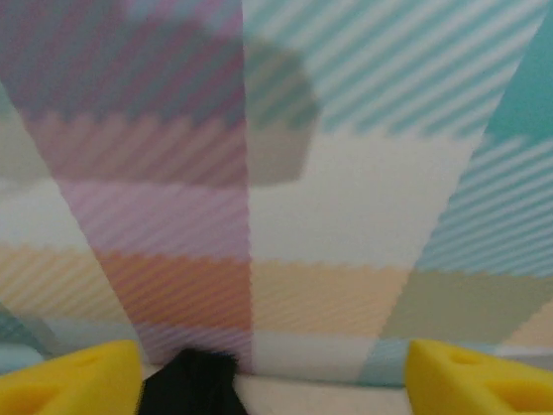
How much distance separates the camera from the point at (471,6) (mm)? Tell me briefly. 112 mm, roughly.
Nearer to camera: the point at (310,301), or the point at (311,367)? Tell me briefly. Closer: the point at (310,301)
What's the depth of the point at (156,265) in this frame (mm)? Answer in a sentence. It's 218 mm away.
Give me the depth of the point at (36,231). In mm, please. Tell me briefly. 201 mm.
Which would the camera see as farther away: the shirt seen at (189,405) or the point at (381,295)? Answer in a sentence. The shirt seen at (189,405) is further.
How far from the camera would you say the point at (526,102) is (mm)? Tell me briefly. About 133 mm from the camera.
